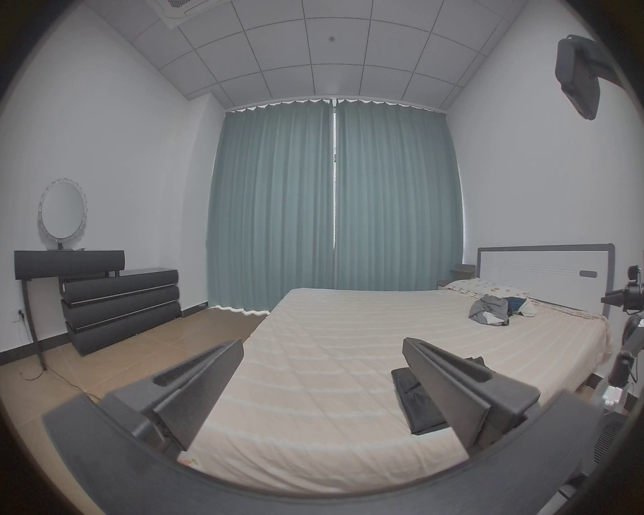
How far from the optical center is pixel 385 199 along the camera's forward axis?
6.249ft

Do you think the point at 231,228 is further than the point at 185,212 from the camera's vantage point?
Yes

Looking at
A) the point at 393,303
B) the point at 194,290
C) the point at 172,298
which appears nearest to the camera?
the point at 393,303

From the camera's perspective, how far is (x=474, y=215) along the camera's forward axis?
1.632m

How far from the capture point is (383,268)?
1928 millimetres

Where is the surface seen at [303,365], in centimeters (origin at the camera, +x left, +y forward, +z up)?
(5.2, 46.6, -32.1)

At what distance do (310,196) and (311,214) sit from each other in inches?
8.46

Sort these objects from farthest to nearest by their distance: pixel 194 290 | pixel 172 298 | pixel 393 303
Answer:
pixel 194 290, pixel 172 298, pixel 393 303

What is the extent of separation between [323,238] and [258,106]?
7.369 ft

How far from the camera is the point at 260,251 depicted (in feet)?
6.593

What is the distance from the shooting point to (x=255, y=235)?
2008 millimetres

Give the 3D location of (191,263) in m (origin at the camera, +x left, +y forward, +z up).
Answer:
(1.544, 1.779, -0.070)

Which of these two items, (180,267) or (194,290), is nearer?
(180,267)

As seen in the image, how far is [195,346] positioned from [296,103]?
3.064m

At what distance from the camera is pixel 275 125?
77.76 inches

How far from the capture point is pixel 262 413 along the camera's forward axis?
0.895ft

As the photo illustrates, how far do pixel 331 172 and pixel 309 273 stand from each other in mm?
1227

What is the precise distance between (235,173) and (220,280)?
1.403 metres

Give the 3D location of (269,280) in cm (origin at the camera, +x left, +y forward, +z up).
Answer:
(60.6, 201.2, -27.3)

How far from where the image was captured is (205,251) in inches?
80.03

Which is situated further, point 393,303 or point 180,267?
point 180,267

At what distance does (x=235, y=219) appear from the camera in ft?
6.622

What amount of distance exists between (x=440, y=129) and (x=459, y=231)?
149.7cm
